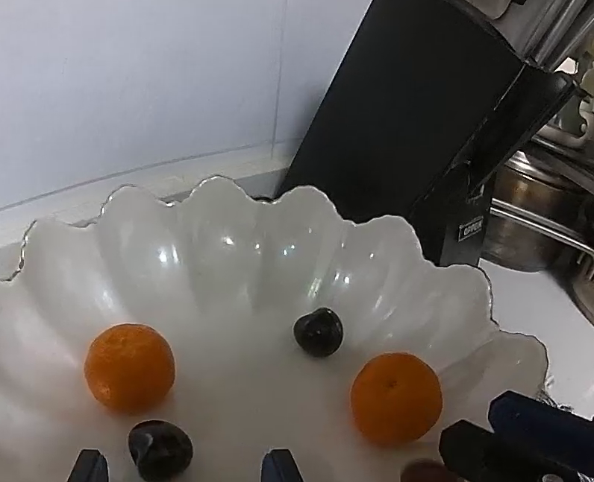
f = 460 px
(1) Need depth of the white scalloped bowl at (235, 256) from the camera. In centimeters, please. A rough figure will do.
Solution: Approx. 29 cm.
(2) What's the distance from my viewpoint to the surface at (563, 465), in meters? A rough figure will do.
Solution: Approx. 0.11 m.
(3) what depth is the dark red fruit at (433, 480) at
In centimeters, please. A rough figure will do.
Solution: Approx. 19 cm.
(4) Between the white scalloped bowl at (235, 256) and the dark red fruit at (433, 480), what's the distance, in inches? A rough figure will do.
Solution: Approx. 7 in.
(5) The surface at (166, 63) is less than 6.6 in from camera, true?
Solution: No.
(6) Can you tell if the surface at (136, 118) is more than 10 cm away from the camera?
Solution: Yes.
